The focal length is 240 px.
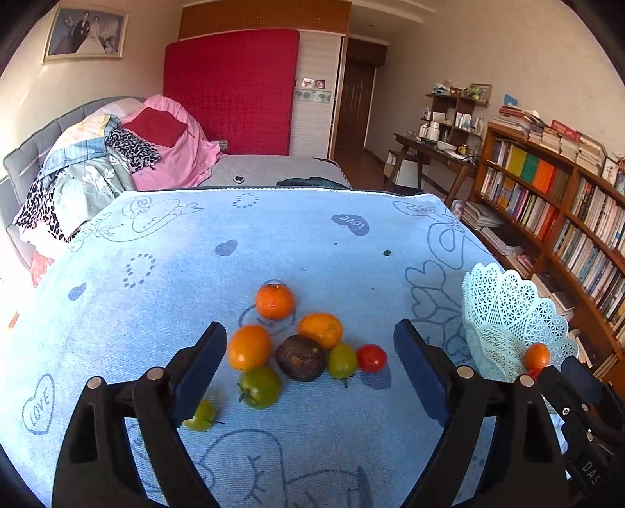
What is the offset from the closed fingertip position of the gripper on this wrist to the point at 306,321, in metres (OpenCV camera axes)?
(-0.003, 0.020, 0.075)

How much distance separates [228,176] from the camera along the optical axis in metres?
1.555

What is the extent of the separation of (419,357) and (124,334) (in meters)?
0.260

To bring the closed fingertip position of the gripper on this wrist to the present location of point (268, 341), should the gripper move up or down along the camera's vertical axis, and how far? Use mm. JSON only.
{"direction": "down", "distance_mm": 35}

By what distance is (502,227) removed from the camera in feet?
4.474

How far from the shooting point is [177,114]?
58.26 inches

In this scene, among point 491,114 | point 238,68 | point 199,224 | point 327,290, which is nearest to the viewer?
point 327,290

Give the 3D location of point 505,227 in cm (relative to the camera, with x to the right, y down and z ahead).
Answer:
(145.3, -23.0, 134.5)

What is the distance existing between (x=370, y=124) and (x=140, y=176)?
5011 millimetres

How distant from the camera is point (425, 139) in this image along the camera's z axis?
180.9cm

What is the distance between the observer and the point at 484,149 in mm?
1273

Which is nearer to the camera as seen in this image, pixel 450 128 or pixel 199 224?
pixel 199 224

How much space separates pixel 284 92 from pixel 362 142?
3.063 metres

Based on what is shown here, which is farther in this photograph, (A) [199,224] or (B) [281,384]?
(A) [199,224]

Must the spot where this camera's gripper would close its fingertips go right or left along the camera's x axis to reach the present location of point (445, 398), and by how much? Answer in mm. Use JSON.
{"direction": "right", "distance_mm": 44}

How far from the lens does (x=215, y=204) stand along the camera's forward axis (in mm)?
423

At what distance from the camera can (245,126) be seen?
255.1 cm

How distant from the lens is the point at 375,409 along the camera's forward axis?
16.9cm

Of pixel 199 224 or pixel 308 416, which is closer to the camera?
pixel 308 416

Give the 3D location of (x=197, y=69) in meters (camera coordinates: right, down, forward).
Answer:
(-1.429, -2.383, 2.092)

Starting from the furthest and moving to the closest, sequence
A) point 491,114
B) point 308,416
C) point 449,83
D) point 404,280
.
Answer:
point 449,83, point 491,114, point 404,280, point 308,416

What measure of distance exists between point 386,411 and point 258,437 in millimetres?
107

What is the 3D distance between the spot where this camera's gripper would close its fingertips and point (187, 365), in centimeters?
7.3

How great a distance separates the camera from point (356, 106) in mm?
4516

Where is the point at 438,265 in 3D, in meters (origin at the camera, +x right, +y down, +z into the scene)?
(0.198, 0.011, 0.336)

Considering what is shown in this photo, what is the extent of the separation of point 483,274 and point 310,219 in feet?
0.942

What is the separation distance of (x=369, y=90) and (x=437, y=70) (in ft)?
9.165
